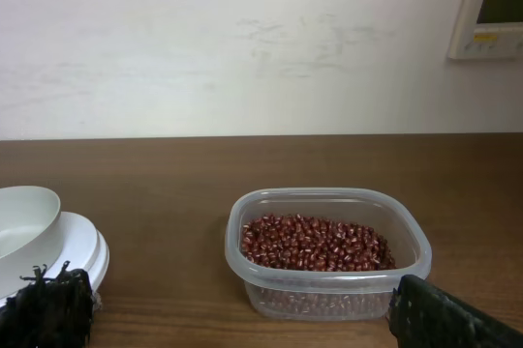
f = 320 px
the round white bowl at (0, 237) lateral offset relative to the gripper ... 0.246 m left
the round white bowl forward distance from tips along the gripper's axis ... 0.182 m
